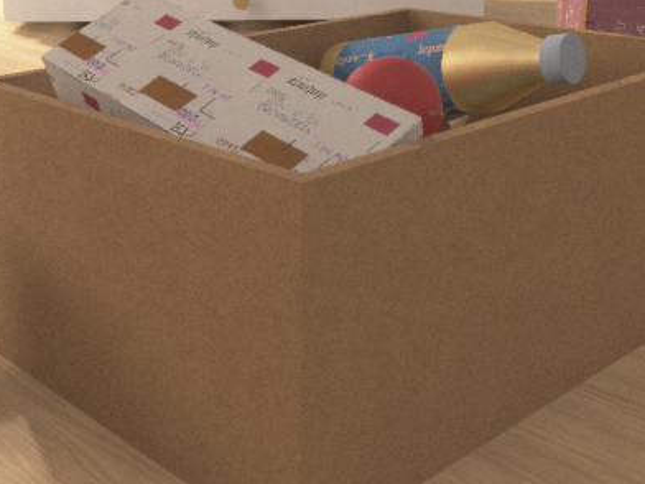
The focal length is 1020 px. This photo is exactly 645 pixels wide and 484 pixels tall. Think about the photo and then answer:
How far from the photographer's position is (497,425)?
0.54m

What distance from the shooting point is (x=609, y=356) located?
61.9cm

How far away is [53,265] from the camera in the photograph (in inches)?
21.23

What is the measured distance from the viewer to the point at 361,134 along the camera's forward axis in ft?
1.47

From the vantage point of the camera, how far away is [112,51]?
52.3 centimetres

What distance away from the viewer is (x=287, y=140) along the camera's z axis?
0.45 m

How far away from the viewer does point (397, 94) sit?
0.56m

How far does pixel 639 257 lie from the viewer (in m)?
0.61
